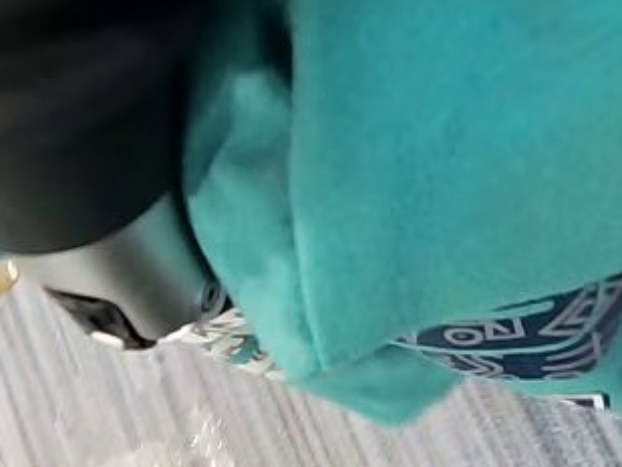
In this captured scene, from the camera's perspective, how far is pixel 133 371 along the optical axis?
3.099 ft

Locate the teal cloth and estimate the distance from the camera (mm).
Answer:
(588, 53), 56 mm

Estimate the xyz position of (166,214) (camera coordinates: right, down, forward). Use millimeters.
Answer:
(-18, -2, 75)

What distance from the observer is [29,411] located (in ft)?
3.76

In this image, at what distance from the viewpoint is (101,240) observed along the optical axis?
0.245 feet

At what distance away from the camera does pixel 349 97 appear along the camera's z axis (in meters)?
0.06

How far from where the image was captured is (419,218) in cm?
6.8

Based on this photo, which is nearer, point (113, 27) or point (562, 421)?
point (113, 27)

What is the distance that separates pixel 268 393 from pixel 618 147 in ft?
2.47

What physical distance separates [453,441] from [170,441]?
0.45m

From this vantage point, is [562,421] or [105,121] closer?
[105,121]

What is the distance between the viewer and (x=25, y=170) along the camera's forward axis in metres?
0.06

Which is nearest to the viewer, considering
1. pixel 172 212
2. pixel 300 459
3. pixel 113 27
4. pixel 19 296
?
pixel 113 27

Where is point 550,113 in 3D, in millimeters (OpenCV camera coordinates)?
(24, -12, 60)

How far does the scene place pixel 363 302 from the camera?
0.244 feet

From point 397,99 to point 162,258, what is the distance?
37 mm

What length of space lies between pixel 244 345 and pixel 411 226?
0.06 meters

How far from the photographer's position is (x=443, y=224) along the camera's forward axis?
2.68 inches
